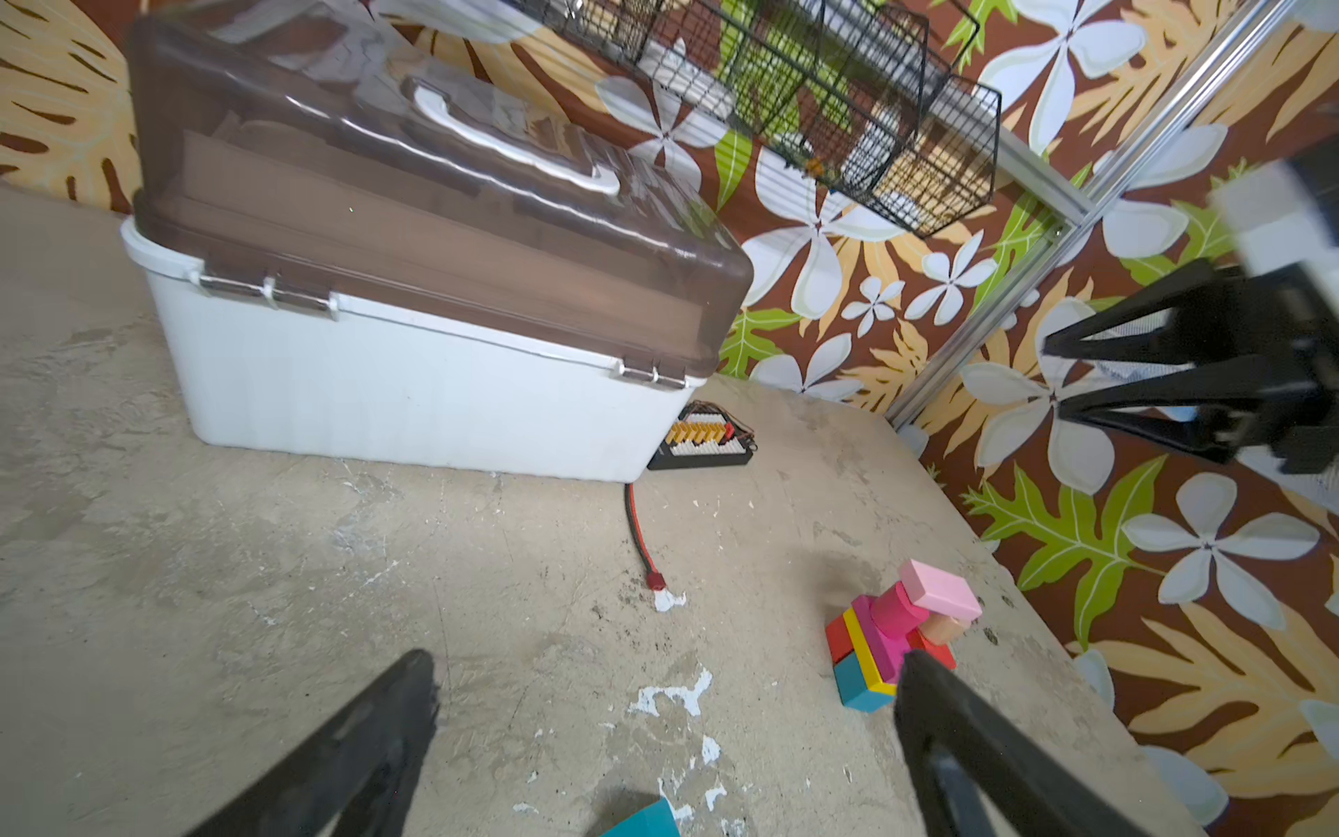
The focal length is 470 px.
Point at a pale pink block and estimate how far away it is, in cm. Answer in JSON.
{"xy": [941, 591], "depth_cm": 35.2}
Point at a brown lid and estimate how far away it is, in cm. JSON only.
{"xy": [341, 167], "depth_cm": 21.8}
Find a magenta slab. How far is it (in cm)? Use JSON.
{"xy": [890, 646], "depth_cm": 35.6}
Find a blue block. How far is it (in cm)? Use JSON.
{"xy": [858, 699], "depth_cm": 36.5}
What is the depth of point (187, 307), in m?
0.23
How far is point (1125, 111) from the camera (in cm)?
60.9
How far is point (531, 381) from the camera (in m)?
0.32
